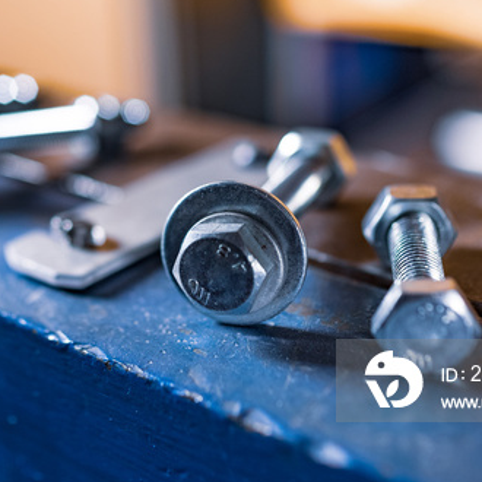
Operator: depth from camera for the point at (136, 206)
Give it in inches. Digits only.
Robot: 12.2
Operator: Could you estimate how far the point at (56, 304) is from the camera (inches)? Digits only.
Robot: 10.9
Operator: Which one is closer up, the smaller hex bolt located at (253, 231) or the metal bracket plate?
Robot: smaller hex bolt
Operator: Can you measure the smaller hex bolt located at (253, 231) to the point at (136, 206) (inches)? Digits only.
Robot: 2.5
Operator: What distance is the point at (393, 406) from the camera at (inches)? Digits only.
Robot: 9.3
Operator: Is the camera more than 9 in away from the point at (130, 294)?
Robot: Yes
